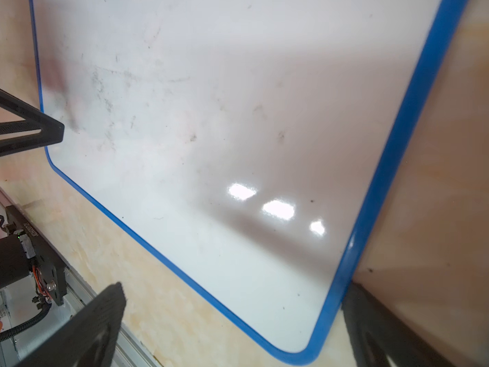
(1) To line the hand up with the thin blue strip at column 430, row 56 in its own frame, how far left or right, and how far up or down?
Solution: 0.059 meters to the right and 0.085 meters up.
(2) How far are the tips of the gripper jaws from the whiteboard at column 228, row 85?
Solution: 0.088 meters.
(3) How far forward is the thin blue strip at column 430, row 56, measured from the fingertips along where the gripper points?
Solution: 0.014 meters.
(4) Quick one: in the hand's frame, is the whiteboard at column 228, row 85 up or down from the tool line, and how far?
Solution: 0.072 meters up.
